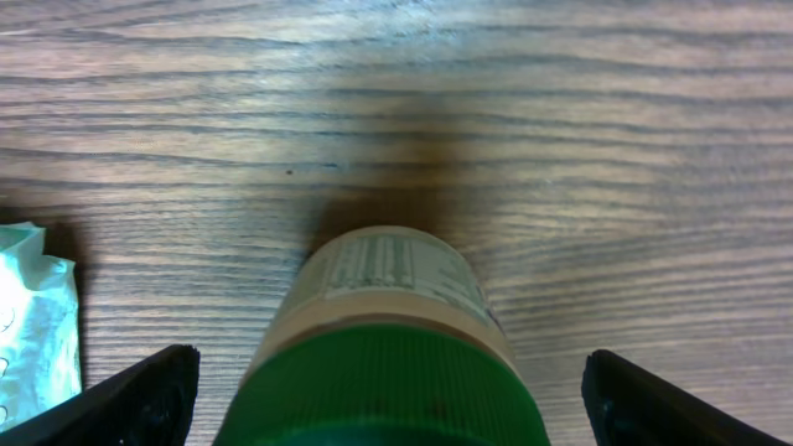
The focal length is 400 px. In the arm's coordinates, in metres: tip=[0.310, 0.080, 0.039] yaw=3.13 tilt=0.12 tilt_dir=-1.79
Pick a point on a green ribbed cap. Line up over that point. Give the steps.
Green ribbed cap: at (376, 384)
Where the gripper would land: (389, 279)
Offset right in the image ≈ -0.003 m
Offset up in the image ≈ 0.020 m (measured in the arm's xy plane; from this camera angle, the point appears below the landing spot)
Image right, in the arm's axes = (cos(yaw), sin(yaw)) = (cos(3.13), sin(3.13)) = (-1.000, 0.012)
Image up, in the arm's axes = (-sin(yaw), cos(yaw)) = (-0.012, -1.000)
Move = offset right · image right + offset up · image up = -0.003 · (-1.000, 0.012) + 0.020 · (-0.012, -1.000) = (0.003, -0.020) m
New position = tip + move = (0.310, 0.080) + (0.003, -0.020) = (0.313, 0.060) m
Distance to move = √(0.003² + (-0.020)²) = 0.02022 m
Lined up before moving (within 0.02 m)? 0.02022 ≥ 0.02, so no
